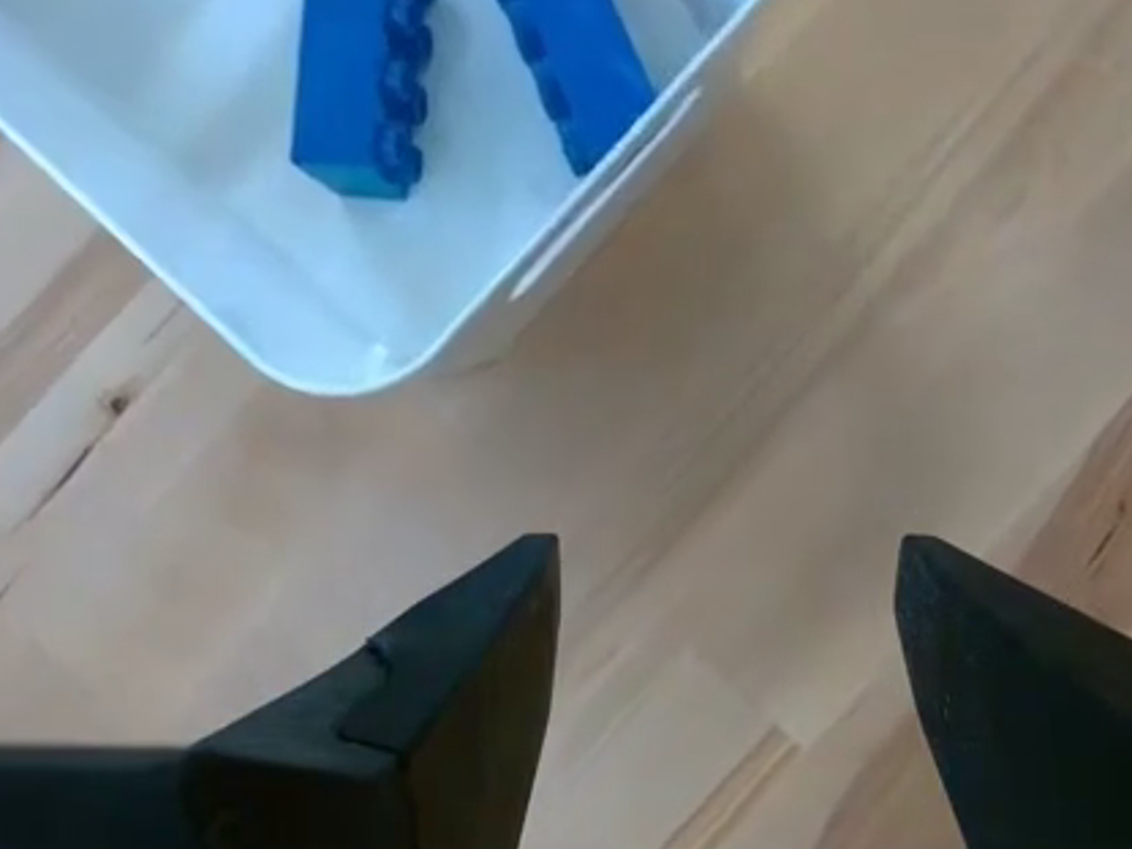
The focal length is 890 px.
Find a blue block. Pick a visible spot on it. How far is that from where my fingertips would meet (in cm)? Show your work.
Where the fingertips would meet: at (743, 582), depth ≈ 11.0 cm
Blue block: at (387, 61), depth ≈ 21.1 cm
Ahead = object depth − fingertip depth = 21.1 − 11.0 = 10.1 cm
Right of the fingertips ≈ -7.6 cm
Down from the fingertips ≈ -10.7 cm
Distance = √(ahead² + right² + down²) = √(10.1² + (-7.6)² + (-10.7)²) = 16.6 cm
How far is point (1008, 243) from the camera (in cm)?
23.9
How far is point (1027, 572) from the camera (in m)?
0.24
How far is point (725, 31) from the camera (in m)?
0.16
